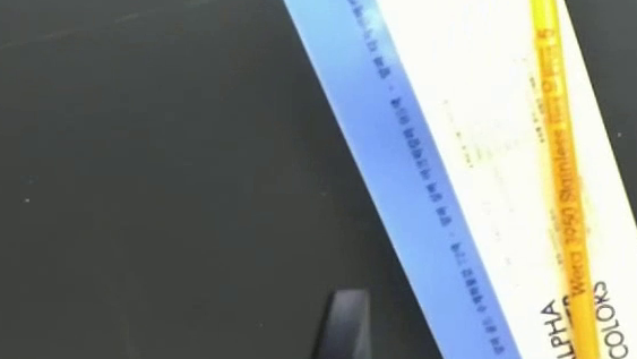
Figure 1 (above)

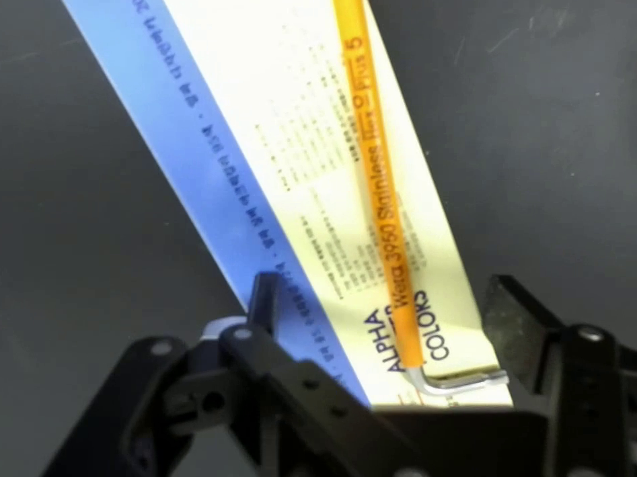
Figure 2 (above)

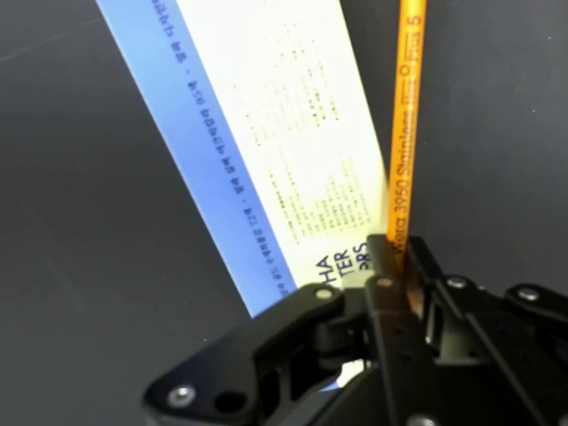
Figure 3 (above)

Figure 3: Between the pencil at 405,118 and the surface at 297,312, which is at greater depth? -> The pencil at 405,118
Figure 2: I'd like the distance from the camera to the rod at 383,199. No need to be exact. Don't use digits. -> Fifteen centimetres
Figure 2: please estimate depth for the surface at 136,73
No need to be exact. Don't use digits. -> Fourteen centimetres
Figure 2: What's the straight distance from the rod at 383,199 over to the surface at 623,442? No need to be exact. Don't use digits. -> Nine centimetres
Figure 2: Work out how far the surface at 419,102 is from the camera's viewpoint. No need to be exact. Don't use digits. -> Nineteen centimetres
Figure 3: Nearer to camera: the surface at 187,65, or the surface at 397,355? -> The surface at 397,355
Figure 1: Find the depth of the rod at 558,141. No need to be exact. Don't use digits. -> Twenty-four centimetres
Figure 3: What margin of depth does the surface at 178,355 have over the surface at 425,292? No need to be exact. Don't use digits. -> Thirteen centimetres
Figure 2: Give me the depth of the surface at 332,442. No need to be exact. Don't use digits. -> Eight centimetres
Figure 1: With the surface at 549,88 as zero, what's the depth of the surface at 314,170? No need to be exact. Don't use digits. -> Seven centimetres
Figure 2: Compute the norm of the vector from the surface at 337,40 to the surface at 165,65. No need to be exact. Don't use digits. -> Five centimetres
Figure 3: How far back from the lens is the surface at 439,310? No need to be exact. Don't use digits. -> Twelve centimetres
